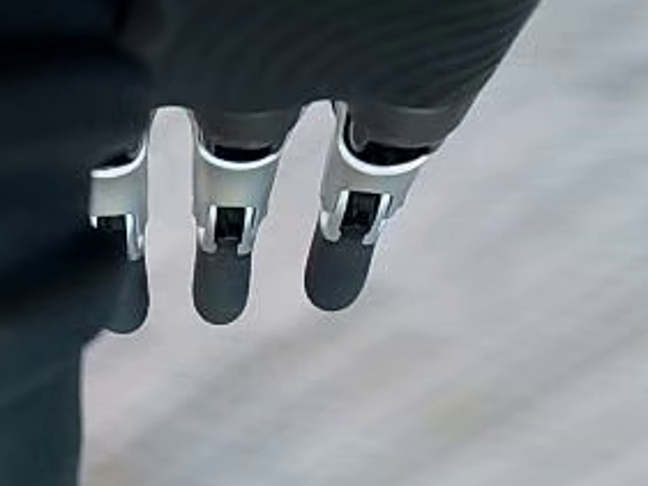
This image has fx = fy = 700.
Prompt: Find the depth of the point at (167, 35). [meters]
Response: 0.067 m

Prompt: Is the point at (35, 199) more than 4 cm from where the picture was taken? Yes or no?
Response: Yes

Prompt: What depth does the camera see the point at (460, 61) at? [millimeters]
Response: 97 mm

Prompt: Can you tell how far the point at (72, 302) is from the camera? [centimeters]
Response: 5.8 cm

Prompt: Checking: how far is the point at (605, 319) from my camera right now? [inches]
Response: 23.9 in

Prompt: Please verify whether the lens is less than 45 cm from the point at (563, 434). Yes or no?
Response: No

